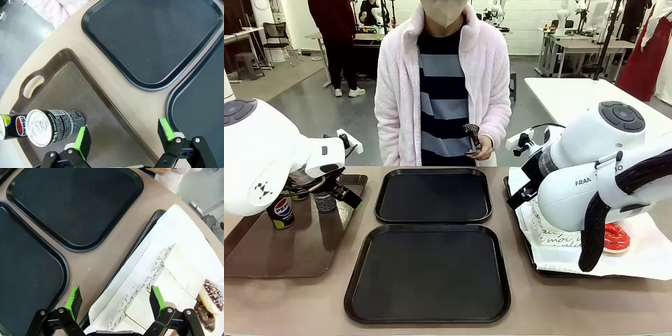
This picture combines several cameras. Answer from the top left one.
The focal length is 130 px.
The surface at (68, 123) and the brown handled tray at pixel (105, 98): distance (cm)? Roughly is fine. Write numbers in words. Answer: Nine centimetres
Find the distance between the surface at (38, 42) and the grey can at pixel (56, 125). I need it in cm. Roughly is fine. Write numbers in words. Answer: One hundred thirty-six centimetres
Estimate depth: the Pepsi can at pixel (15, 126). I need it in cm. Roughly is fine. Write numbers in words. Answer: Nineteen centimetres
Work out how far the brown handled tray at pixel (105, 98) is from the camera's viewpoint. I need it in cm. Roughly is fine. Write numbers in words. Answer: Twenty-five centimetres
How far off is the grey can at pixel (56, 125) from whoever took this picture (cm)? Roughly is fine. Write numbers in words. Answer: Fifteen centimetres
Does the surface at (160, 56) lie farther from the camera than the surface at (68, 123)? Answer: Yes
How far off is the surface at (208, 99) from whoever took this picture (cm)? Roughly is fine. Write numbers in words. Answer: Twenty-one centimetres
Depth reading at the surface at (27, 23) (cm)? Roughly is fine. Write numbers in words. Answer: One hundred twenty-one centimetres
